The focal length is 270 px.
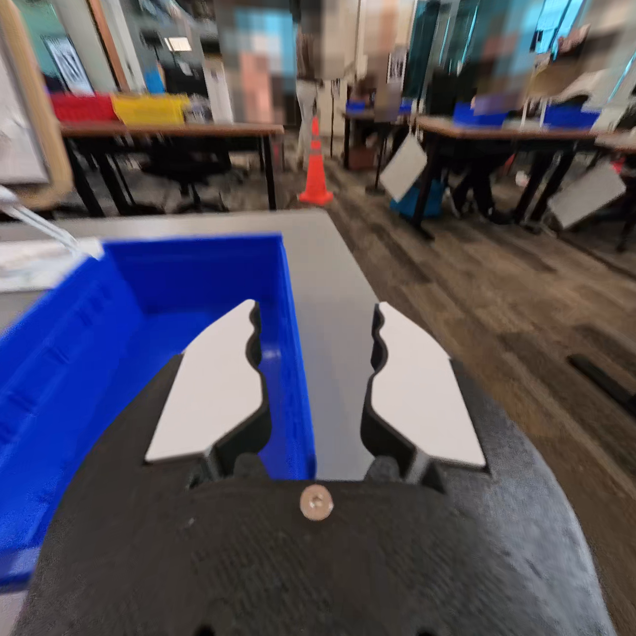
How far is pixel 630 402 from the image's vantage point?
104.7 cm

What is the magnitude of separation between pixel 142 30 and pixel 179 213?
263.1cm

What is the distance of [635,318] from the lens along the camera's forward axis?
4.939ft

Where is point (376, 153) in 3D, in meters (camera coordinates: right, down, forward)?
(0.904, -2.543, 4.126)

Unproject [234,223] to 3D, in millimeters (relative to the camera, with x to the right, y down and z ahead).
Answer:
(-196, -221, 623)

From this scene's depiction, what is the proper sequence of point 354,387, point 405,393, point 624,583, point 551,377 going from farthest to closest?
point 551,377 → point 624,583 → point 354,387 → point 405,393

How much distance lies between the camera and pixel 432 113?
2.413 m

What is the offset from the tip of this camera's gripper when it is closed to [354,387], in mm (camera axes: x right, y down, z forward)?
(40, 82, 143)

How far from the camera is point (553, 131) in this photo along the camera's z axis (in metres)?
1.729

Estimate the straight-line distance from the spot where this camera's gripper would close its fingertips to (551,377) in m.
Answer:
1.489

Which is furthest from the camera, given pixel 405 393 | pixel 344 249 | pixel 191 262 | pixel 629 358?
pixel 629 358

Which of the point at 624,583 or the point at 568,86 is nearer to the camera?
the point at 624,583

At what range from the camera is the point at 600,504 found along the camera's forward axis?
81.9cm

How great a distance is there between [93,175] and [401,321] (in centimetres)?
474.7

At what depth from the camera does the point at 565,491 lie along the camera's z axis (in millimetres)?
846

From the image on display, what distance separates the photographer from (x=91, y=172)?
3451 mm

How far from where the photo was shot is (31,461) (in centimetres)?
19.6

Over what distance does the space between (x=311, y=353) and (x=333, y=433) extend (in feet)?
0.331

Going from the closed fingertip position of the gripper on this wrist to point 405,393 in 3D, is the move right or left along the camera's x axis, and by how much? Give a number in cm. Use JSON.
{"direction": "right", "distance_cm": 2.6}

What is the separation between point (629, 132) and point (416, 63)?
14.460ft

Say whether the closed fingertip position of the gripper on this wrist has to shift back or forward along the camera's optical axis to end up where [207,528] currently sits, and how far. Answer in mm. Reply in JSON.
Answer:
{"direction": "back", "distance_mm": 99}

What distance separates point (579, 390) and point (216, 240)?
152.9 cm

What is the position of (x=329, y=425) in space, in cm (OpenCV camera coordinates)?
(1.1, 10.3, 25.6)

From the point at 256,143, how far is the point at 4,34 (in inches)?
57.36

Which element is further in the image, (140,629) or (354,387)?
(354,387)

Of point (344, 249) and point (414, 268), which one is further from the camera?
point (414, 268)

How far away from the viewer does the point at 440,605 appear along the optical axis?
0.039m
